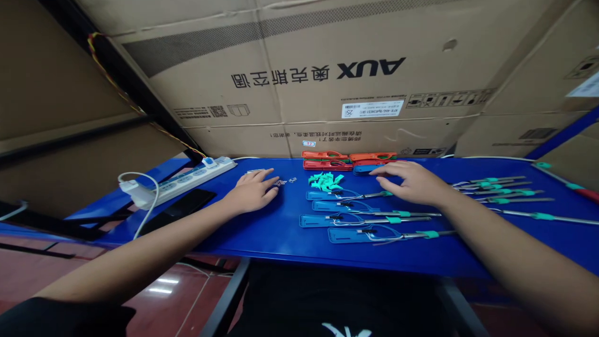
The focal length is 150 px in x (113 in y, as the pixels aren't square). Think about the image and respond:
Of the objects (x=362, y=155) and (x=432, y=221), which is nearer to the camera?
(x=432, y=221)

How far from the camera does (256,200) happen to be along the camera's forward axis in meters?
0.322

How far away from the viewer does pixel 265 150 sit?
565 millimetres

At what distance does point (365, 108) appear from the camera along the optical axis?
38.3 cm

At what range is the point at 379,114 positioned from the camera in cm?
39.1

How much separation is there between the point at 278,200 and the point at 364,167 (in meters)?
0.275

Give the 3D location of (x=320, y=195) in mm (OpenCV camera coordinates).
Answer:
(54, 90, 388)

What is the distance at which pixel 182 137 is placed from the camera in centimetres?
54.5

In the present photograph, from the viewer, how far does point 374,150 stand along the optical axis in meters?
0.497

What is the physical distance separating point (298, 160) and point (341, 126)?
21.5cm

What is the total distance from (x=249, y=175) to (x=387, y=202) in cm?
34.3

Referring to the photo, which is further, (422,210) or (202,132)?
(202,132)

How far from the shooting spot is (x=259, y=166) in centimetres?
55.1

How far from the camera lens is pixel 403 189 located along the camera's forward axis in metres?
0.268

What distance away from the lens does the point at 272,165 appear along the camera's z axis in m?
0.553

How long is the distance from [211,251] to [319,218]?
22.7cm

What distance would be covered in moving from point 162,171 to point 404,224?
83.1cm

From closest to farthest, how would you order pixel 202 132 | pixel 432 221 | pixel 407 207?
pixel 432 221
pixel 407 207
pixel 202 132

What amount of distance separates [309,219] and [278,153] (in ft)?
1.109

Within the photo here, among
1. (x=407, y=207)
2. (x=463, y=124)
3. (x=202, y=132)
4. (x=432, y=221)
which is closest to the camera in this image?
(x=432, y=221)

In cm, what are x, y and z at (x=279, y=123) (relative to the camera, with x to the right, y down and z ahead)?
(-6.1, -17.8, 46.0)

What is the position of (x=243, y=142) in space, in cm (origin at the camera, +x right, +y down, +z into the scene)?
(-20.1, -12.5, 54.6)

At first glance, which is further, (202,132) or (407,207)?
(202,132)
